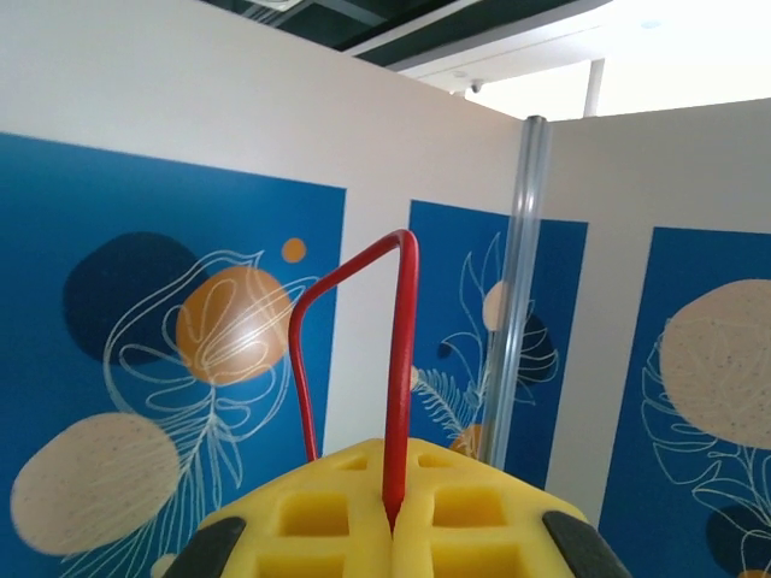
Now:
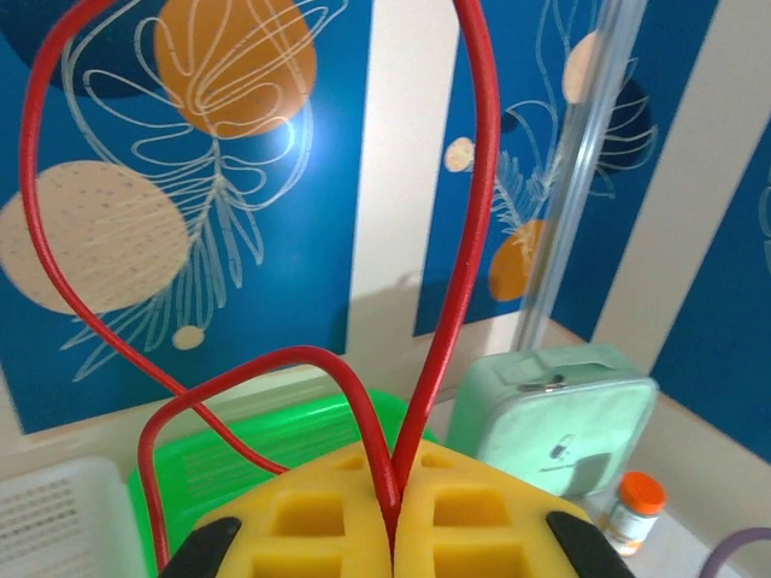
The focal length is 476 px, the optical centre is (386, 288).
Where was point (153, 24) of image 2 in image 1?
[178, 310]
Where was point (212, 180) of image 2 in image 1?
[206, 419]
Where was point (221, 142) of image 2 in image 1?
[217, 388]
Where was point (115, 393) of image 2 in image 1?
out of view
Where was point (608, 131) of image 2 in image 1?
[523, 351]
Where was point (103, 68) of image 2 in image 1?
[135, 343]
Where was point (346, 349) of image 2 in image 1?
hidden
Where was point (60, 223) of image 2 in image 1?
[73, 468]
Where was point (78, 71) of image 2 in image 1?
[116, 348]
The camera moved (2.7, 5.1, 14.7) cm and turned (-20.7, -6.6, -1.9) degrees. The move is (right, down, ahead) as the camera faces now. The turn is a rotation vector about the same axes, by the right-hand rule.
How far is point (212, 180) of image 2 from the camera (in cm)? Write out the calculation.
In image 1: (206, 419)
Lens distortion: small
Without the rotation = (206, 419) rotated by (20.7, 6.6, 1.9) degrees = (270, 237)
Shift in x = 270 - 212 = 58 px
Pixels from centre = 270 - 386 = -116 px
Depth = (focal length * move right - pixels from centre * move ahead) / shift = (476 * 2.7 - (-116) * 14.7) / 58 = (1285.2 - (-1705.2)) / 58 = 2990.4 / 58 = 51.6 cm
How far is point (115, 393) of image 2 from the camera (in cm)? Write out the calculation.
In image 1: out of view, so can't triangulate
Depth ≈ 57.8 cm
